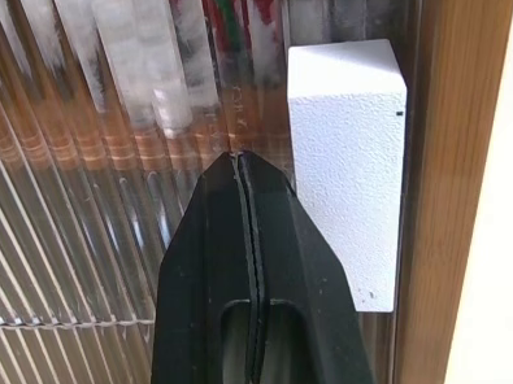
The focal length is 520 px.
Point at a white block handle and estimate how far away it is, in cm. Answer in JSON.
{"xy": [348, 170], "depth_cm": 8.9}
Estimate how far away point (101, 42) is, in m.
0.100
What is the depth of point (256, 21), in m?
0.096
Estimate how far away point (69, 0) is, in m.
0.097
